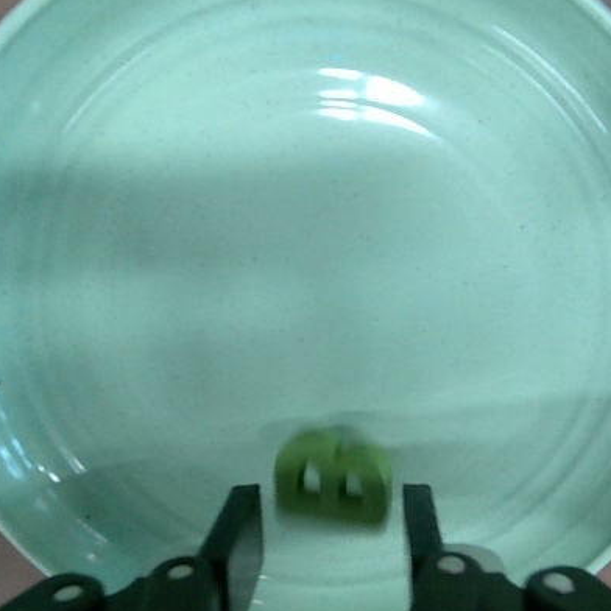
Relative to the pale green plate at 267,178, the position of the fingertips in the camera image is lower.
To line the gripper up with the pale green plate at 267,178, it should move 1.5 centimetres left and 9.1 centimetres up.
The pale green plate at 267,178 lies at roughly 15.5 centimetres from the camera.
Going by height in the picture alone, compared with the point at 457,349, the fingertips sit lower.
